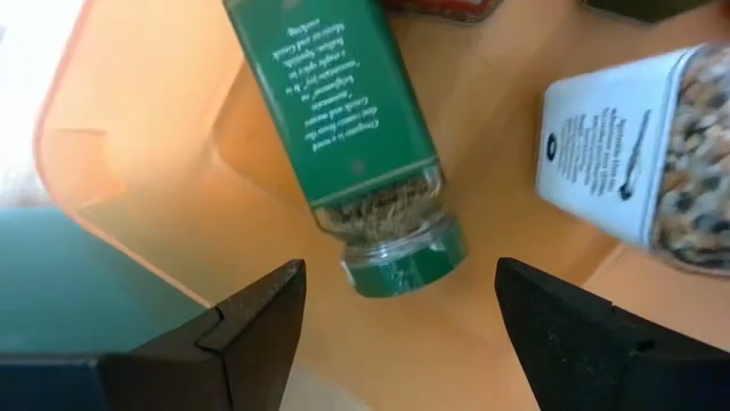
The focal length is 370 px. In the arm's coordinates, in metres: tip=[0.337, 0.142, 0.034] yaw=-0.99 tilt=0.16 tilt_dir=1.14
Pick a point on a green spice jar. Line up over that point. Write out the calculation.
Green spice jar: at (341, 126)
Going straight down, the gripper lands at: (402, 261)
Error right in the picture ≈ -0.019 m
Error up in the picture ≈ 0.044 m
Picture right, in the arm's axes = (cos(yaw), sin(yaw)) = (cos(-0.99), sin(-0.99)) = (0.549, -0.836)
Picture up, in the arm's axes = (-sin(yaw), cos(yaw)) = (0.836, 0.549)
Move = error right · picture right + error up · picture up = -0.019 · (0.549, -0.836) + 0.044 · (0.836, 0.549) = (0.026, 0.040) m
New position = tip + move = (0.337, 0.142) + (0.026, 0.040) = (0.363, 0.182) m
Length of the move = √(0.026² + 0.040²) = 0.048 m
Lined up before moving (within 0.02 m)? 0.048 ≥ 0.02, so no
